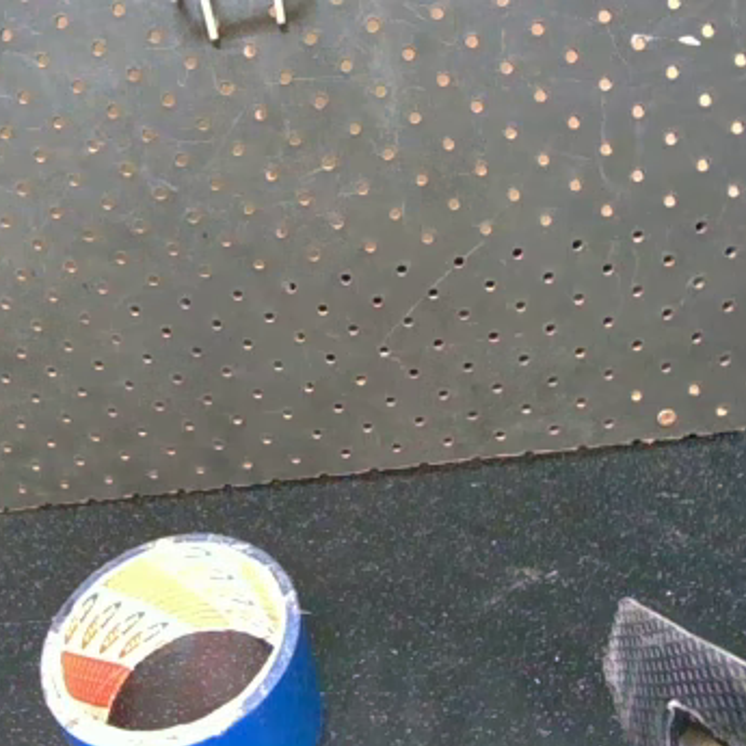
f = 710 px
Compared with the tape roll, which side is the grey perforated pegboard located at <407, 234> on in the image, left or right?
Right
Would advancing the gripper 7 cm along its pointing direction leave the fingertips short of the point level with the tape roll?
Yes
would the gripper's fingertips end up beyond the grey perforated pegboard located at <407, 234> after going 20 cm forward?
No
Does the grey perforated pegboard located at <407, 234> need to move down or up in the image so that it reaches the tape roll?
Down
